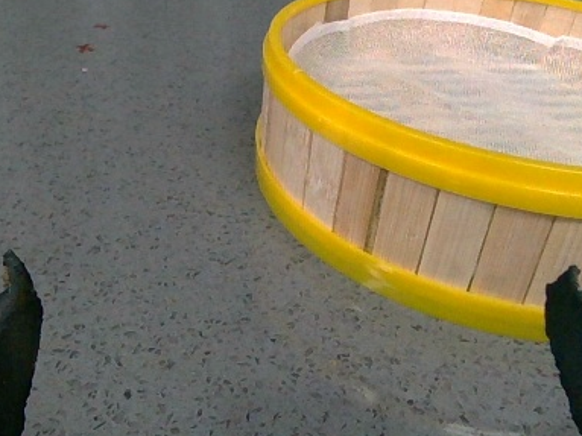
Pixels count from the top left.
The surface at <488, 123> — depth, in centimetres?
29.4 cm
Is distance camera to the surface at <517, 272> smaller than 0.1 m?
No
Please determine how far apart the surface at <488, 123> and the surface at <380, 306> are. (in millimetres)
119 mm
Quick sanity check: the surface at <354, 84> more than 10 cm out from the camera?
Yes
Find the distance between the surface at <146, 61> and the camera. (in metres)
0.392 m
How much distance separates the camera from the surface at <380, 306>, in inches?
8.9 in
